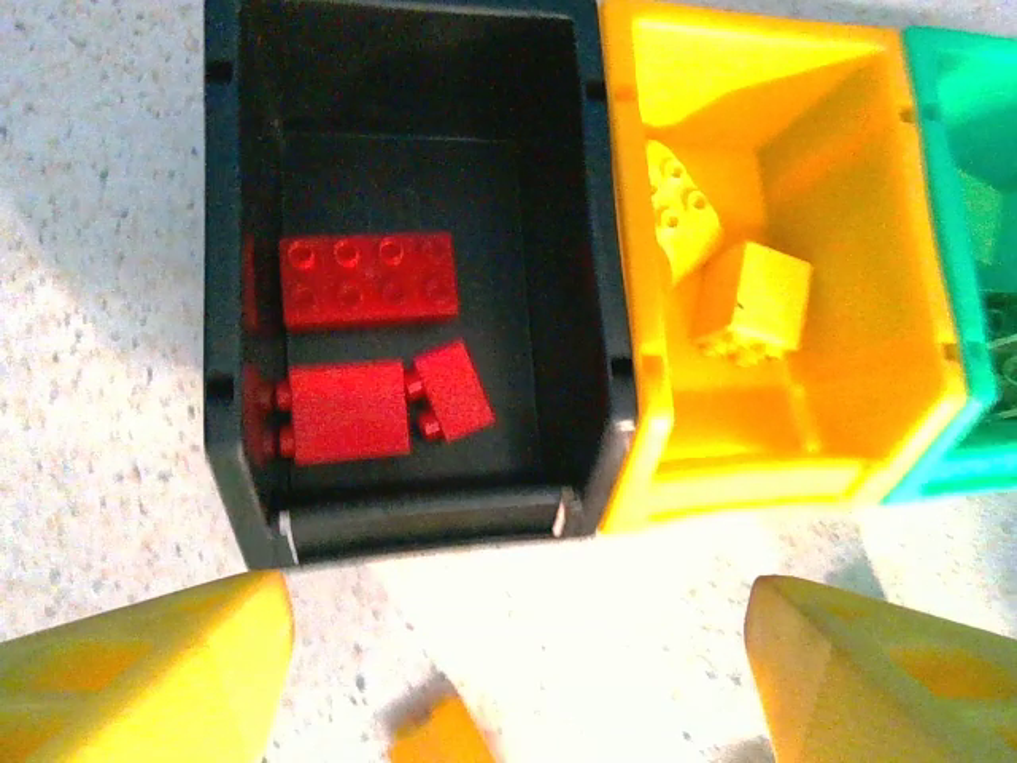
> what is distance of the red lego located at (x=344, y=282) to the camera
225 millimetres
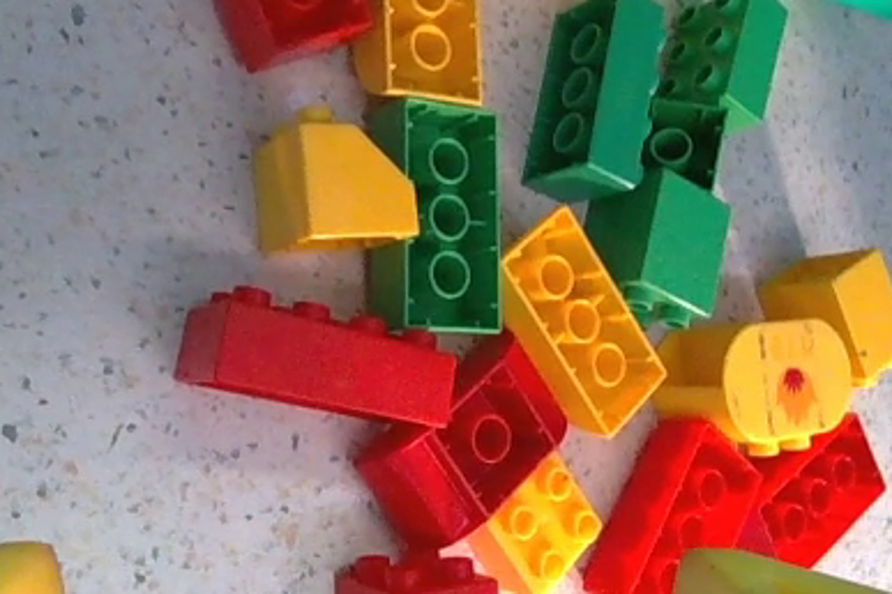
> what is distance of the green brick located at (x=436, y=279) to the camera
253 millimetres
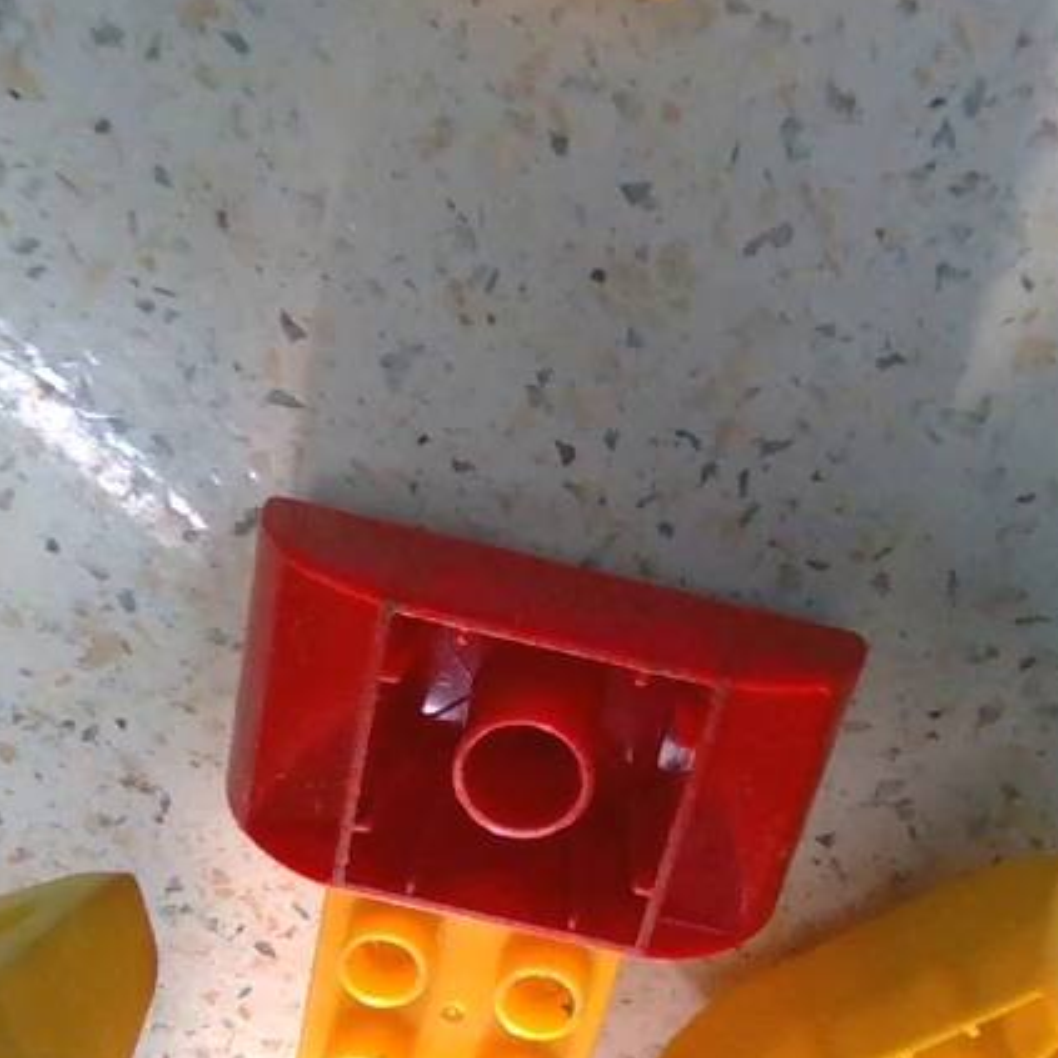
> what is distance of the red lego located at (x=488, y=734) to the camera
94 millimetres
